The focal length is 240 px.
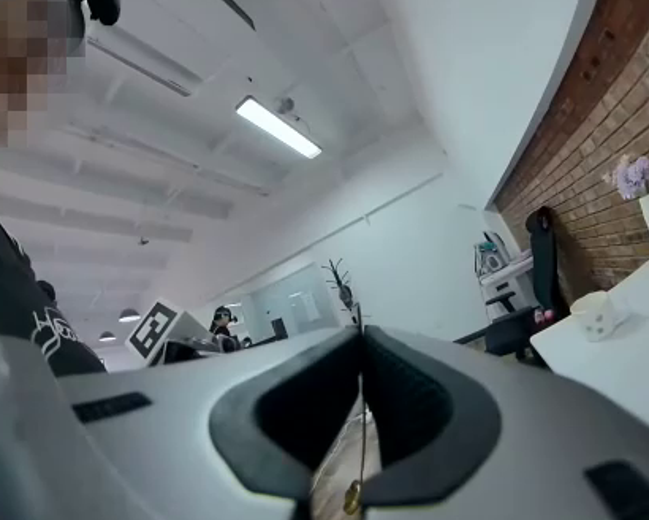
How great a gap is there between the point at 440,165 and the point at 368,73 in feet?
5.193

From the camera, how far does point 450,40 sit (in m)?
0.821

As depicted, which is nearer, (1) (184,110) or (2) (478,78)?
(2) (478,78)

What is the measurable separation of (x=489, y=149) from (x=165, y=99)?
3.025 metres

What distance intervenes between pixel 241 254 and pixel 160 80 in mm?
3540

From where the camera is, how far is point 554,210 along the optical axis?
107.1 cm

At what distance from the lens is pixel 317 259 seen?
149.15 inches

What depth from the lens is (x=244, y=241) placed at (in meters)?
4.574

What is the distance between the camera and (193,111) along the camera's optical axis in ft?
7.216

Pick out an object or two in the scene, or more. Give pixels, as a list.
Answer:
- thin spoon (352,490)

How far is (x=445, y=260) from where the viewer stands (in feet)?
9.298

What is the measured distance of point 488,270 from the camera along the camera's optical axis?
205.5cm

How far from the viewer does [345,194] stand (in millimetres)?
3542

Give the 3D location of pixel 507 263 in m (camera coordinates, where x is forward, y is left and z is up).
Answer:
(1.964, -1.777, -0.109)

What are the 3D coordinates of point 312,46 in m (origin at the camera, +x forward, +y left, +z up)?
(1.707, 0.184, 1.966)

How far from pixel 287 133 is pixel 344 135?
116.3 cm

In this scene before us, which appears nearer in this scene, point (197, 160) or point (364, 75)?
point (364, 75)

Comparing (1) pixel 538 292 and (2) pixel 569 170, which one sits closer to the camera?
(2) pixel 569 170
